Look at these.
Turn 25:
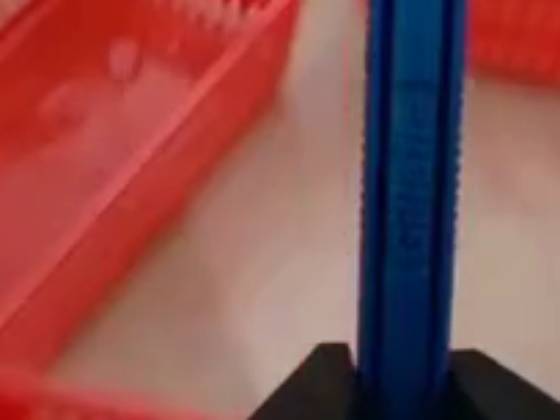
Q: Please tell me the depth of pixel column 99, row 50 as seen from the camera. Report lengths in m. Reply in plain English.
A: Depth: 0.296 m.
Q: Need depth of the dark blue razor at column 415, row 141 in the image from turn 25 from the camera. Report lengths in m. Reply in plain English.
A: Close to 0.087 m.
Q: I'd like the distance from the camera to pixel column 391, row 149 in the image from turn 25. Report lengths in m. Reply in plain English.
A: It's roughly 0.088 m from the lens.
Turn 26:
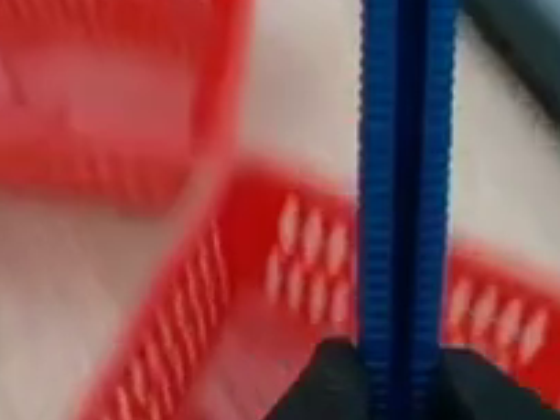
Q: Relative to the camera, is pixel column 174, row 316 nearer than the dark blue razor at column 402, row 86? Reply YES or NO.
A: NO
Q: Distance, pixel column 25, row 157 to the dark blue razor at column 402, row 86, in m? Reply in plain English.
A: That's roughly 0.173 m.
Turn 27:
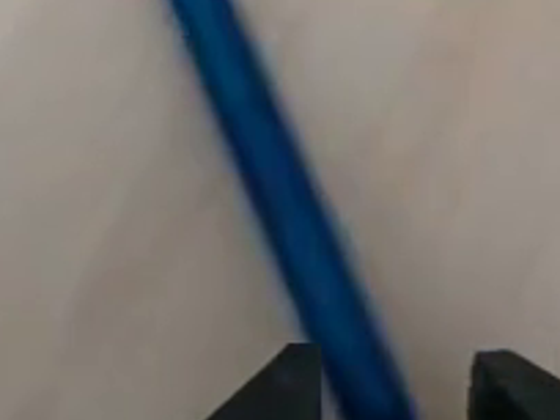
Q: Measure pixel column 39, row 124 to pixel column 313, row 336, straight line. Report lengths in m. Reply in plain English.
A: My estimate is 0.059 m.
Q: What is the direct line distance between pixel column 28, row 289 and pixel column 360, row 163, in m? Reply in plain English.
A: My estimate is 0.056 m.
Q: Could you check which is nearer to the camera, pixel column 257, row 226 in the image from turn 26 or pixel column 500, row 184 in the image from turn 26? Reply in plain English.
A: Pixel column 257, row 226 in the image from turn 26 sits closer.
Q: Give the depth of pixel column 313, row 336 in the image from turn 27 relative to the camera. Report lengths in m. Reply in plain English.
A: 0.126 m from the camera.
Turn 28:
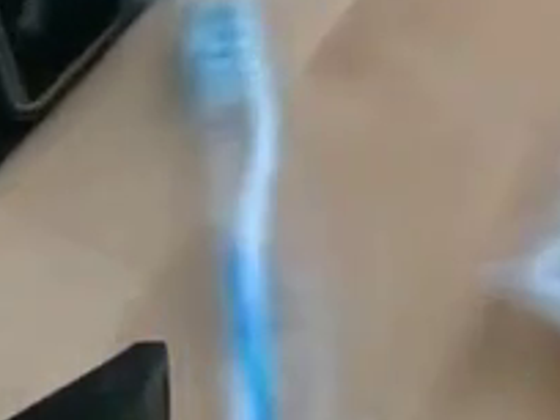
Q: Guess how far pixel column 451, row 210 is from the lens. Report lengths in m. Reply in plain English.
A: Roughly 0.208 m from the viewpoint.
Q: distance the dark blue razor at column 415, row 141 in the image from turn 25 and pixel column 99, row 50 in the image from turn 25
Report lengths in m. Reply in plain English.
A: Best guess: 0.226 m.
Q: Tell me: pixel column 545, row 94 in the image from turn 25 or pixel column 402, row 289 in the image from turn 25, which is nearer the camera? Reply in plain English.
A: Pixel column 402, row 289 in the image from turn 25.
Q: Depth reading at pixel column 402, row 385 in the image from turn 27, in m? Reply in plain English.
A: Roughly 0.123 m from the viewpoint.
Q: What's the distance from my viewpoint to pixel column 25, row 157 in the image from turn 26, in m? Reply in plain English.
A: Roughly 0.242 m from the viewpoint.
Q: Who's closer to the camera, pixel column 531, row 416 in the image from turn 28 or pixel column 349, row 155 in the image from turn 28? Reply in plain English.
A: Pixel column 531, row 416 in the image from turn 28 is nearer the lens.
